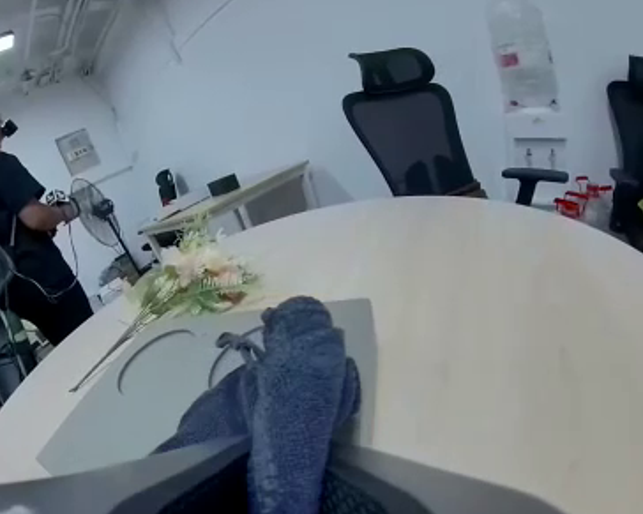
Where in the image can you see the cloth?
(287, 380)

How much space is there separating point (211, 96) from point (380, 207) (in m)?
2.312

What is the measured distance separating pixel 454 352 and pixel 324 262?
233mm

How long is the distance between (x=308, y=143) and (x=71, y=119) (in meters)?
3.214

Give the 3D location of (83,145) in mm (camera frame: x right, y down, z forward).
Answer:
(-2979, -1598, 2595)

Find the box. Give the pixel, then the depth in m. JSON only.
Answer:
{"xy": [138, 400], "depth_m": 0.152}

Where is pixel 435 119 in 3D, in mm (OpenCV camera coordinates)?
(441, -531, 975)

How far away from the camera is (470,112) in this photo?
53.48 inches

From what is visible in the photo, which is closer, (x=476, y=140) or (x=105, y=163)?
(x=476, y=140)

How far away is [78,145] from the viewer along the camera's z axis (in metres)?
2.538

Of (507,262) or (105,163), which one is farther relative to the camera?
(105,163)

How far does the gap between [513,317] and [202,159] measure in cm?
292.9

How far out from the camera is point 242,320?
0.218 m

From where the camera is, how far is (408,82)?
91.6cm

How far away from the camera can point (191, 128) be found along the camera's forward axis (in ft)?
7.884

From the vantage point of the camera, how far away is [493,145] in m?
1.382

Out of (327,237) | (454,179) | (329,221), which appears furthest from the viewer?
(454,179)

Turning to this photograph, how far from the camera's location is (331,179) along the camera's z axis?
6.692 feet

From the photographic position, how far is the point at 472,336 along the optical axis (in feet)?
0.670
